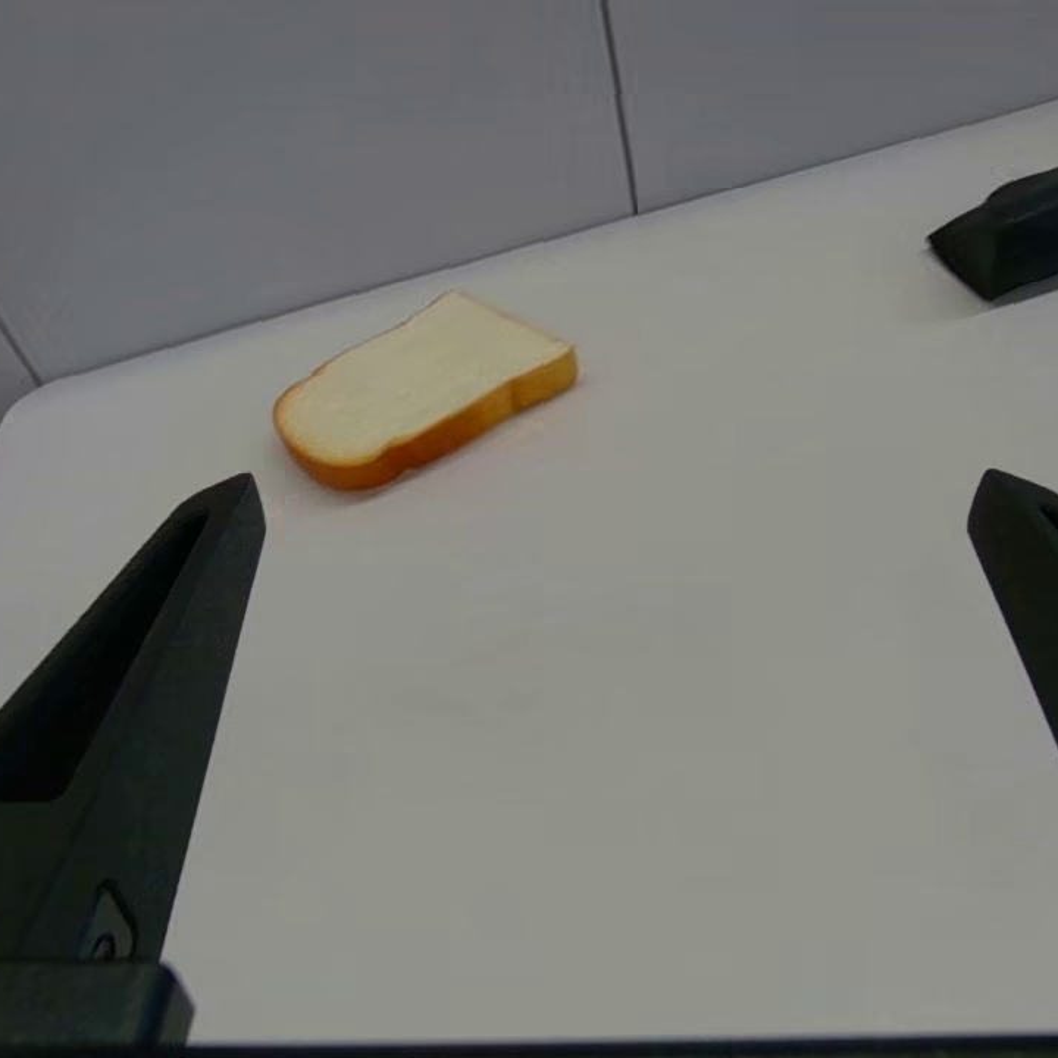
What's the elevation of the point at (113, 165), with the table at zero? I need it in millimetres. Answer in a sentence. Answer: Its height is 113 millimetres.
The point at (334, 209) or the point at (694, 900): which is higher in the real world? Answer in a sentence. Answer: The point at (334, 209) is higher.
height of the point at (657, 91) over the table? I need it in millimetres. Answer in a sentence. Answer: Its height is 70 millimetres.
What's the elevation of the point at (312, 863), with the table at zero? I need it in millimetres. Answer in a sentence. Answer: Its height is 0 millimetres.
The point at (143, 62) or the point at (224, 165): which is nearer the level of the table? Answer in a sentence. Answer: It's the point at (224, 165).
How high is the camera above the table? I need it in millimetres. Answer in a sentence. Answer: It's 253 millimetres up.
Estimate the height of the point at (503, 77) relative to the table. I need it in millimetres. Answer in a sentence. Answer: It's 101 millimetres up.
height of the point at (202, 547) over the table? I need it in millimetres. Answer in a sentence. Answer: Its height is 193 millimetres.
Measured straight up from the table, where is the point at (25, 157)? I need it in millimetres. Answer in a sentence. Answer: Its height is 129 millimetres.
